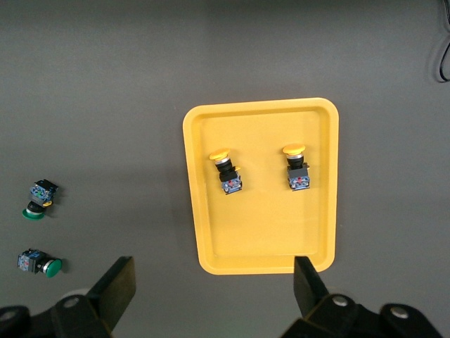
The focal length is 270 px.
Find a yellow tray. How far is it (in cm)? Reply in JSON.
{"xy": [252, 230], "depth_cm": 55.2}
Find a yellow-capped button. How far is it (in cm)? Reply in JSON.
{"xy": [294, 149], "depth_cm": 46.8}
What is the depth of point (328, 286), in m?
0.575
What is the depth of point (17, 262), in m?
0.620
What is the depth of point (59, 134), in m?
0.532
